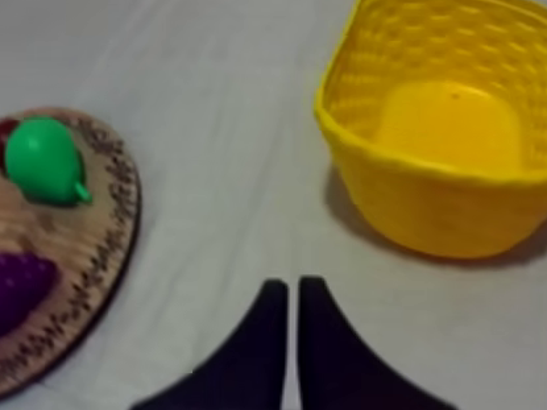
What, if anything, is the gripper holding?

Nothing

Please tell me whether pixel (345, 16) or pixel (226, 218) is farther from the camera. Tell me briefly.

It would be pixel (345, 16).

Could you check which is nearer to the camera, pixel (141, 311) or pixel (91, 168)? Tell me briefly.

Pixel (141, 311) is closest.

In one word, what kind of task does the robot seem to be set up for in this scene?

Sorting

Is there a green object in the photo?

Yes, on the left.

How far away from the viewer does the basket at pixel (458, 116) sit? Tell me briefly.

Maybe 16.8 inches.

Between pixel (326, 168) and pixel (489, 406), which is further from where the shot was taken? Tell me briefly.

Pixel (326, 168) is deeper.

